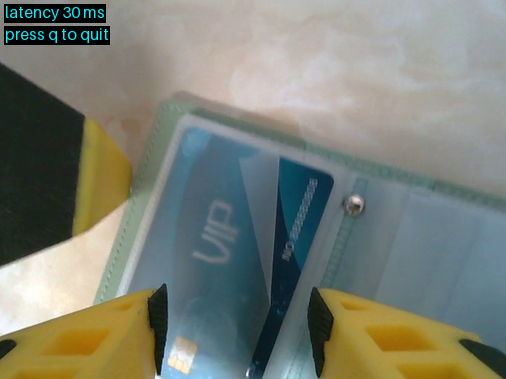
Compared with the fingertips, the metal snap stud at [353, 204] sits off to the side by 40 mm to the right.
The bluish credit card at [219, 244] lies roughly 35 mm from the fingertips.
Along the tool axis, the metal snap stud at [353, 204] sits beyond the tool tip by 31 mm.
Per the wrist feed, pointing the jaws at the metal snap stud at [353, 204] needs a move up.
